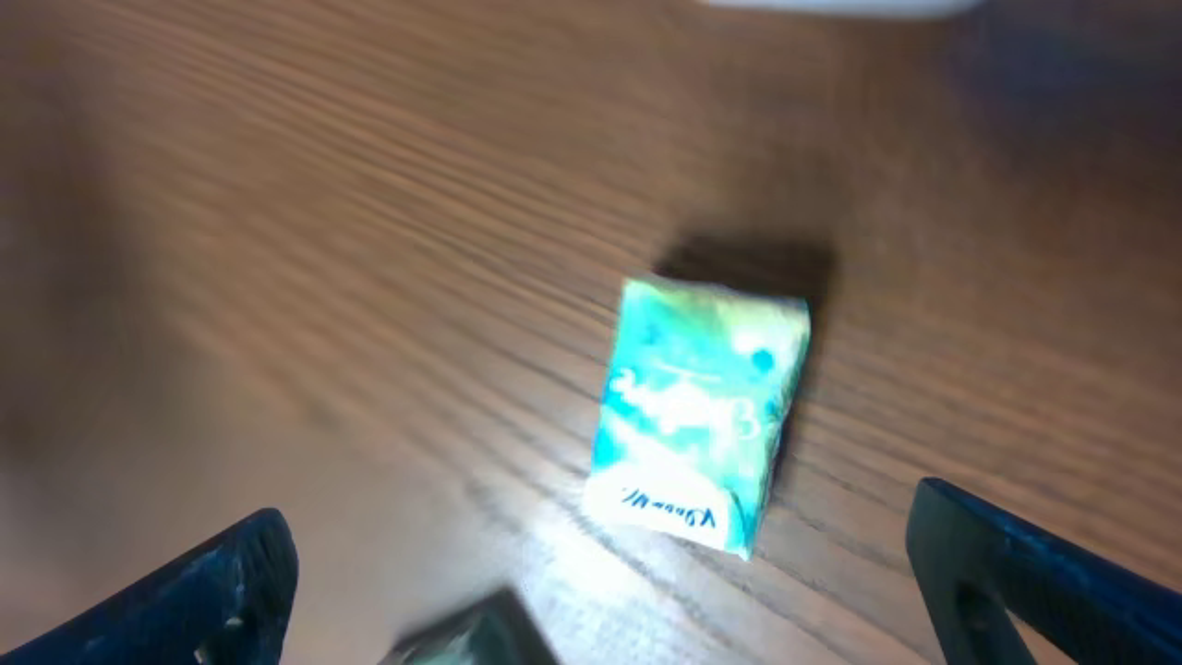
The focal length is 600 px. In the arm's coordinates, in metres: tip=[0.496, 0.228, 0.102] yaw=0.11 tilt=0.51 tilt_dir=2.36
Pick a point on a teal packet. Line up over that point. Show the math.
Teal packet: pixel (702, 416)
Where the gripper would land: (677, 445)
Gap right in the image ≈ 0.007 m
Gap up in the image ≈ 0.008 m
Image right, in the arm's axes = (cos(yaw), sin(yaw)) = (cos(0.11), sin(0.11)) = (0.994, 0.110)
Image up, in the arm's axes = (-sin(yaw), cos(yaw)) = (-0.110, 0.994)
Move = gap right × image right + gap up × image up = 0.007 × (0.994, 0.110) + 0.008 × (-0.110, 0.994) = (0.006, 0.009) m
Target = tip + move = (0.496, 0.228) + (0.006, 0.009) = (0.502, 0.237) m
Distance to move = √(0.006² + 0.009²) = 0.011 m
Lined up before moving (within 0.02 m)? 0.011 < 0.02, so yes
